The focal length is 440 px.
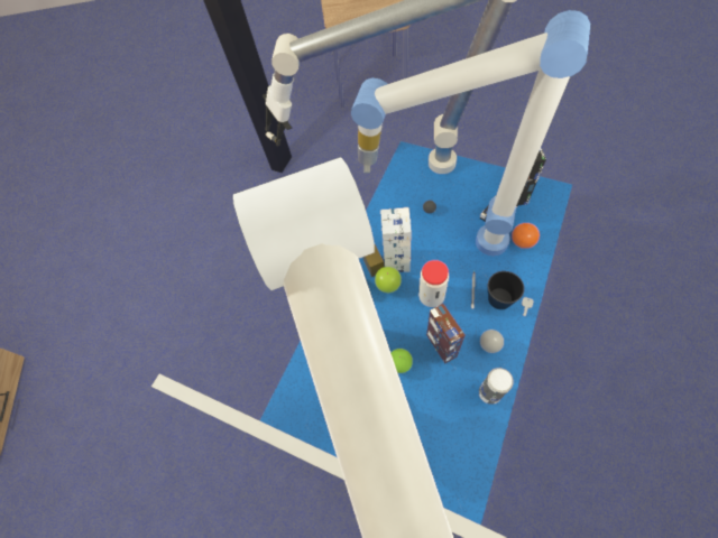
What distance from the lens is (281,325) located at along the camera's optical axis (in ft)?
6.58

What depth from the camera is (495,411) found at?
3.372 feet

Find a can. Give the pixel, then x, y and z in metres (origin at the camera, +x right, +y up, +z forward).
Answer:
(496,386), at (0.291, -0.248, 0.925)

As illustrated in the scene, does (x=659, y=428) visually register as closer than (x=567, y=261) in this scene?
Yes

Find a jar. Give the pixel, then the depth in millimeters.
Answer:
(433, 283), 1038 millimeters

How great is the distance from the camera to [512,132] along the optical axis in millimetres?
2418

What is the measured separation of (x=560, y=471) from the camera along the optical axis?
5.351 feet

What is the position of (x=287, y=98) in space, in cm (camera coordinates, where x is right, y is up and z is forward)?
(-19.3, 46.2, 118.0)

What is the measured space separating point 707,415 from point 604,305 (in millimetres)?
535

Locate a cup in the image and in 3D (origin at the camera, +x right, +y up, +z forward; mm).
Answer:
(505, 289), at (390, -55, 1163)

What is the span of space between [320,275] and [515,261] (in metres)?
0.92

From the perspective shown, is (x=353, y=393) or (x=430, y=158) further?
(x=430, y=158)

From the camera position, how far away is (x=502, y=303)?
42.51 inches

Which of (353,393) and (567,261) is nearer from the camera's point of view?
(353,393)

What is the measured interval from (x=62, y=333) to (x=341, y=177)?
2214mm

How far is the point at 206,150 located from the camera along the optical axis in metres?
2.57

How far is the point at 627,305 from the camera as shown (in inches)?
74.92

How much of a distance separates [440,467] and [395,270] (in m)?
0.49

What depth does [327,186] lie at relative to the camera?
0.42 m

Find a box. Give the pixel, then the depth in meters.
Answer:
(396,239), 1.065 meters

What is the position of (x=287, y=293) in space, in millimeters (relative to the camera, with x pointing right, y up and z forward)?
(-72, -25, 444)
